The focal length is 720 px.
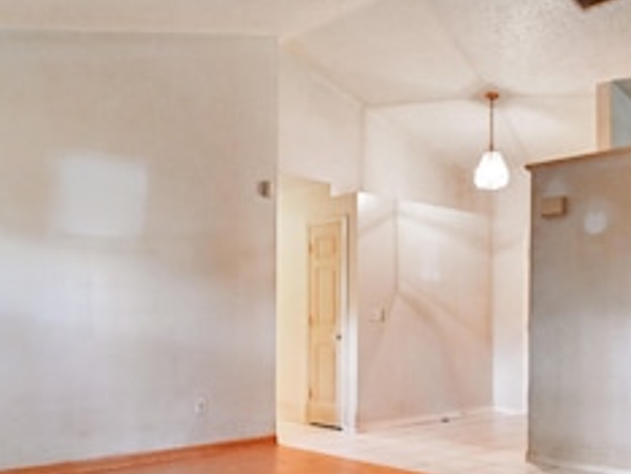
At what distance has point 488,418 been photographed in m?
7.67

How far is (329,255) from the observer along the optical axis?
7.27 meters

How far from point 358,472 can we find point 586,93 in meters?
3.79

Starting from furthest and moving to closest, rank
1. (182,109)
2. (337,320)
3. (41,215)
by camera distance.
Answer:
(337,320)
(182,109)
(41,215)

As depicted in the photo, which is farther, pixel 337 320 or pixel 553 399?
pixel 337 320

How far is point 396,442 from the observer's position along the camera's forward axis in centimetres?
618

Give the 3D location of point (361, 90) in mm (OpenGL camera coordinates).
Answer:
(433, 1387, -7376)

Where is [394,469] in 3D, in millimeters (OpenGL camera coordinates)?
(558, -1686, -5053)

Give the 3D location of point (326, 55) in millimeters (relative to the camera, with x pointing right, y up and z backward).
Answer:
(79, 1582, -6769)

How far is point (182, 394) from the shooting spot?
5.49 meters

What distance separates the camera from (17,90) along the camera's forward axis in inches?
192

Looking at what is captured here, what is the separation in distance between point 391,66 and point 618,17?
6.62 feet

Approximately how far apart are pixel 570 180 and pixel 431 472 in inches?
91.7

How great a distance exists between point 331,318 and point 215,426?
1954mm

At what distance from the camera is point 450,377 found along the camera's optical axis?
7838 millimetres

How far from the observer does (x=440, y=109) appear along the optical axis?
748 centimetres

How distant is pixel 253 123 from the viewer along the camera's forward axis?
20.3ft

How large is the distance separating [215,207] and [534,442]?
10.1 feet

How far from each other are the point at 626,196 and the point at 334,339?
3111 mm

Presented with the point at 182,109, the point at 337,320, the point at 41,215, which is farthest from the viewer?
the point at 337,320

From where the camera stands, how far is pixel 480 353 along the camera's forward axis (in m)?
8.31

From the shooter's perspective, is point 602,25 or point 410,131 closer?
point 602,25

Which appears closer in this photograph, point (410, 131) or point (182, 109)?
point (182, 109)
